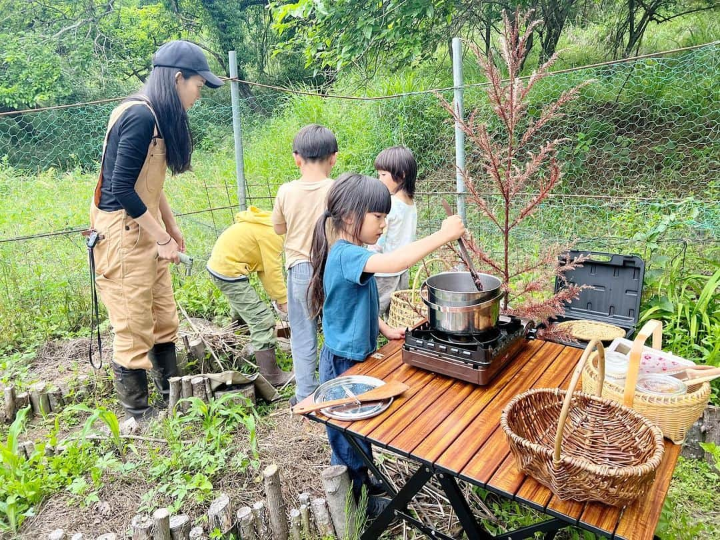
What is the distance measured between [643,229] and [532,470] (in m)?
3.18

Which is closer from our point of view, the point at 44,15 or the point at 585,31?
the point at 585,31

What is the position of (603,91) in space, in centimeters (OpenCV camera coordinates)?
(339, -250, 653)

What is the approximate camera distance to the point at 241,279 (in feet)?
10.5

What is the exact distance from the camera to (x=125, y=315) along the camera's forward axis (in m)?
2.73

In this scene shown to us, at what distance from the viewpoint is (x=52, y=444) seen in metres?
2.43

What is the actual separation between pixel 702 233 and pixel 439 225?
243 cm

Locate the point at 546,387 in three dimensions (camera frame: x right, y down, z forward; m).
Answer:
(0.72, 0.46, 1.82)

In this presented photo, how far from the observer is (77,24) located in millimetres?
15203

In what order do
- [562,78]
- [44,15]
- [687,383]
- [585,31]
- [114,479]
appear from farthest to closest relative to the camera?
[44,15], [585,31], [562,78], [114,479], [687,383]

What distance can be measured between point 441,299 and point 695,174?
243 inches

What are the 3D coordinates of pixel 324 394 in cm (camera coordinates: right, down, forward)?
(-14, 48, 181)

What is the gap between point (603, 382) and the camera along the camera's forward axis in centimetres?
149

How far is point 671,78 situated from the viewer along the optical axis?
553 centimetres

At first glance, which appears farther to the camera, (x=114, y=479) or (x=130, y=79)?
(x=130, y=79)

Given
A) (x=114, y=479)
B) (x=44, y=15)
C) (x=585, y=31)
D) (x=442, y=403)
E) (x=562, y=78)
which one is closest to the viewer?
(x=442, y=403)

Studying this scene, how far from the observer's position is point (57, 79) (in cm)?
1417

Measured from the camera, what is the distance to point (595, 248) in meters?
3.97

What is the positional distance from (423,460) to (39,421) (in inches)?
111

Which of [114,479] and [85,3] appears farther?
[85,3]

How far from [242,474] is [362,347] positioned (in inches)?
37.2

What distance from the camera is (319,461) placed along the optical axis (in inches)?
100

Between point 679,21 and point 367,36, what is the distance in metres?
6.51
